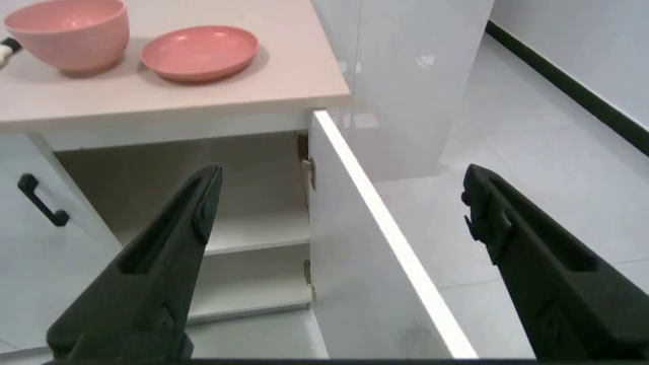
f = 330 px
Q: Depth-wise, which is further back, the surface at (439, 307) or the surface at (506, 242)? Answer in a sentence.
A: In this photo, of the surface at (439, 307) and the surface at (506, 242), the more distant one is the surface at (439, 307).
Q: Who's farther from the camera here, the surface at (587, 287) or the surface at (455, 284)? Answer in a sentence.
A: Out of the surface at (587, 287) and the surface at (455, 284), the one further from the camera is the surface at (455, 284).
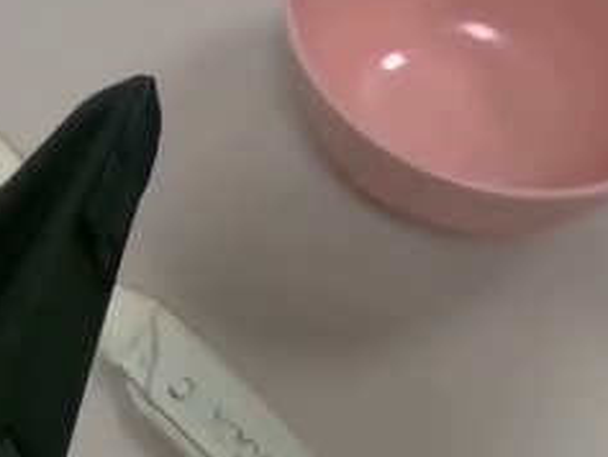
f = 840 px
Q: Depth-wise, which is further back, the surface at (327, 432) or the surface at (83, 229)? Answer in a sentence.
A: In this photo, of the surface at (327, 432) and the surface at (83, 229), the more distant one is the surface at (327, 432).
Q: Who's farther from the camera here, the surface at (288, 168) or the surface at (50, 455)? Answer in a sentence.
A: Out of the surface at (288, 168) and the surface at (50, 455), the one further from the camera is the surface at (288, 168).
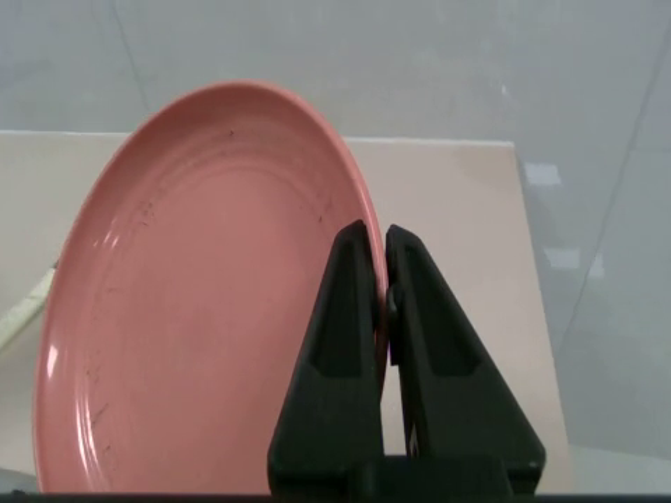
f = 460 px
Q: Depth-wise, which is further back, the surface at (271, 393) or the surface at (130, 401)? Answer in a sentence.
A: In this photo, of the surface at (271, 393) and the surface at (130, 401), the more distant one is the surface at (130, 401).
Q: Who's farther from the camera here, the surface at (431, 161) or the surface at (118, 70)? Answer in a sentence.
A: Out of the surface at (431, 161) and the surface at (118, 70), the one further from the camera is the surface at (118, 70).
